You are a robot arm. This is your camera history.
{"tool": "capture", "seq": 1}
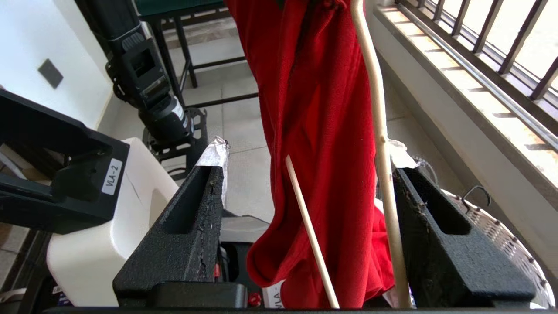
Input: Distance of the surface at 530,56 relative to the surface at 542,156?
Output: 297 millimeters
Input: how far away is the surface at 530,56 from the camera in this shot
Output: 783 millimeters
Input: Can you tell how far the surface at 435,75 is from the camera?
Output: 1004 millimeters
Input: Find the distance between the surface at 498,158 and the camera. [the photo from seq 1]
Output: 795 millimeters
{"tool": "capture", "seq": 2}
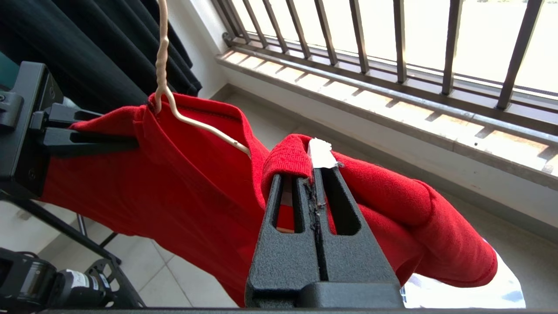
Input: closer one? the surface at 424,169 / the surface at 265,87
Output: The surface at 424,169
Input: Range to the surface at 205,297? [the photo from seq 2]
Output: 1015 millimeters
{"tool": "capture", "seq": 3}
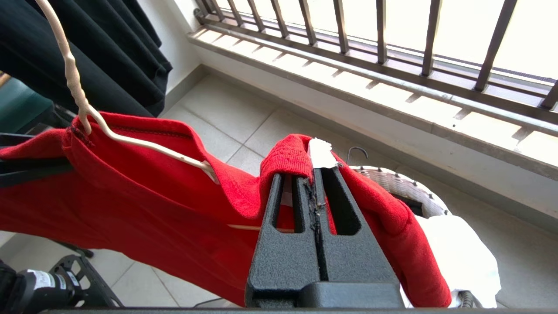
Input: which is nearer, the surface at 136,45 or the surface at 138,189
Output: The surface at 138,189
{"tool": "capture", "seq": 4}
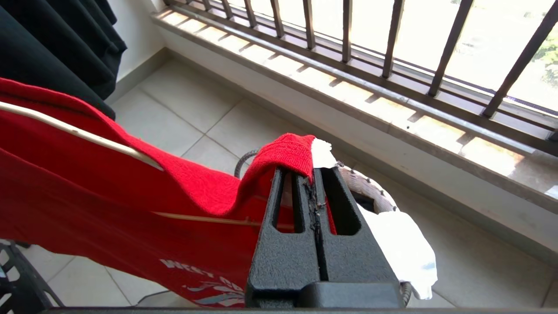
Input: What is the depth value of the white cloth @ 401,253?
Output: 493 millimeters
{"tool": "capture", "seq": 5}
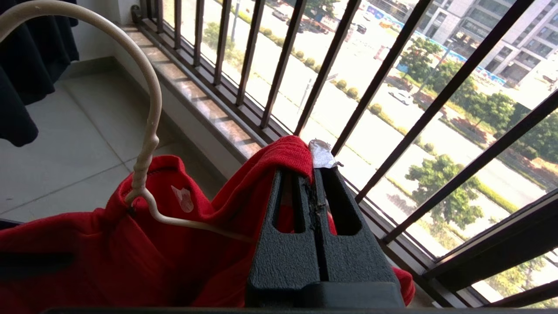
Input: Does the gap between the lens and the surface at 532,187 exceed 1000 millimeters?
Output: No
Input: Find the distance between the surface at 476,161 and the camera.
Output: 565 millimeters
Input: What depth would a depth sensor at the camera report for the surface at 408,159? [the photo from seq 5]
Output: 677 millimeters
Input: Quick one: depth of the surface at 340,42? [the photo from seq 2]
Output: 943 millimeters
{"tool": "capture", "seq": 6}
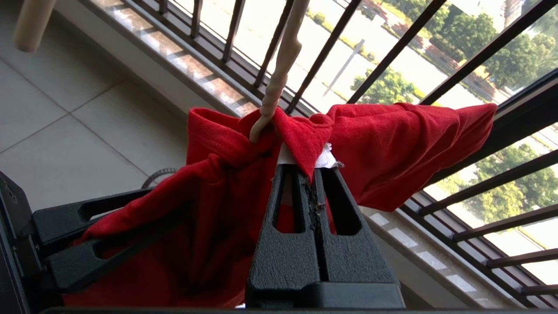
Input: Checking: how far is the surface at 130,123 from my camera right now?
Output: 1042 millimeters
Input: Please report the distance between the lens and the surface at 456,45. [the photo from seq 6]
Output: 561 millimeters
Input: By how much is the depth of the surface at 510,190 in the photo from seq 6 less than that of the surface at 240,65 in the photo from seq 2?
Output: 622 millimeters
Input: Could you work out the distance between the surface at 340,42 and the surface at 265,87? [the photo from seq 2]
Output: 484 millimeters
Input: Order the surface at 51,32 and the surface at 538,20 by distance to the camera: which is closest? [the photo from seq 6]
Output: The surface at 538,20
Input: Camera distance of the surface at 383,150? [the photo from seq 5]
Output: 717 millimeters
